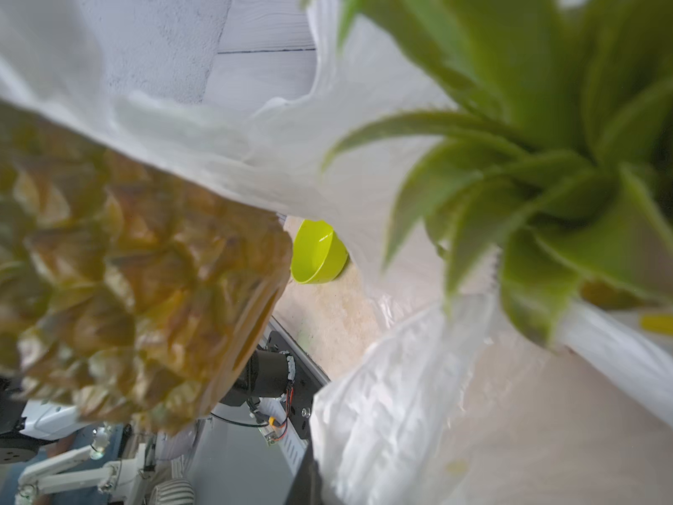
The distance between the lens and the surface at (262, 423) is 44.7 centimeters.
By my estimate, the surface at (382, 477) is 6.6 centimeters from the camera.
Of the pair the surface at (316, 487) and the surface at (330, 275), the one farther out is the surface at (330, 275).
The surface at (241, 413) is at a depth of 52.1 centimeters.
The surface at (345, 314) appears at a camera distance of 37.2 centimeters.
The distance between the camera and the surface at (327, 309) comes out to 41.0 centimeters.
